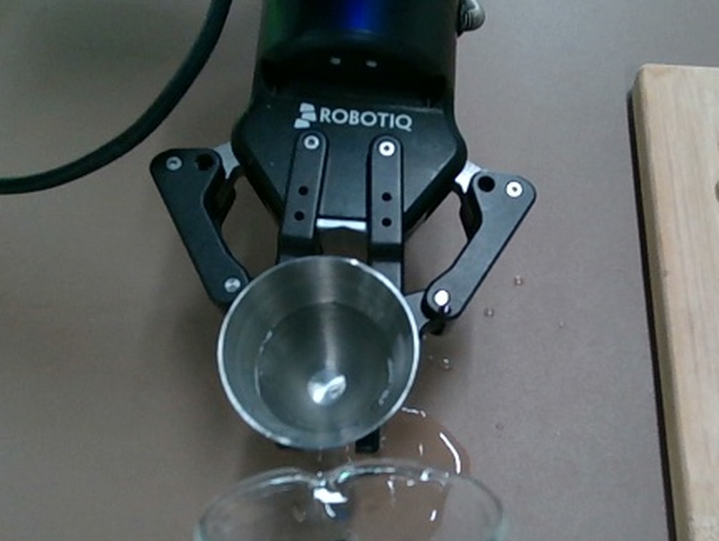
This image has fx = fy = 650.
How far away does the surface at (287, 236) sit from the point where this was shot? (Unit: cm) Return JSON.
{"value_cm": 19.0}
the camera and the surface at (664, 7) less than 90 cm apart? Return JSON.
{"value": true}
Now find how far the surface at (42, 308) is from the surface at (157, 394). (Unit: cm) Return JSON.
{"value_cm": 7.5}
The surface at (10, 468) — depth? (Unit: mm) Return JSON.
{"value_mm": 283}
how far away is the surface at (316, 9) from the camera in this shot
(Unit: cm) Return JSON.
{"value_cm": 19.8}
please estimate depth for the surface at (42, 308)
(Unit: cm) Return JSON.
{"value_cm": 31.8}
